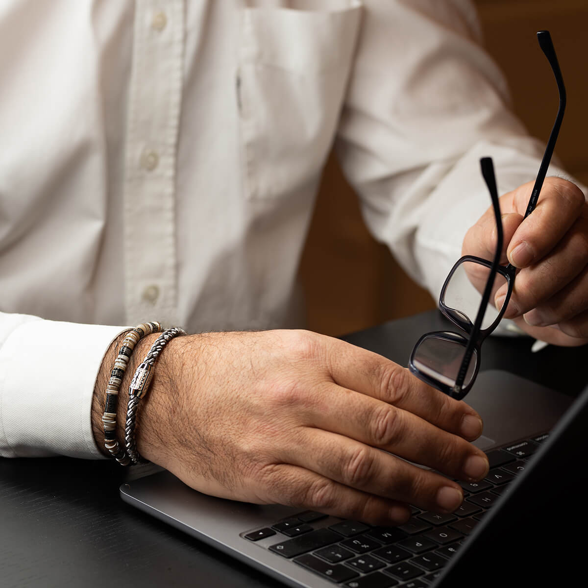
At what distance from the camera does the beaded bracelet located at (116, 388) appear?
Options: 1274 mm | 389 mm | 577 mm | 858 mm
577 mm
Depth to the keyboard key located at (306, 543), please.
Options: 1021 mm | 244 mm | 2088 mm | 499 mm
499 mm
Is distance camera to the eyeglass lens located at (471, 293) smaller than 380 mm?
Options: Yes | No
No
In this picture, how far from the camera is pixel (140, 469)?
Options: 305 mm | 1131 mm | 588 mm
588 mm
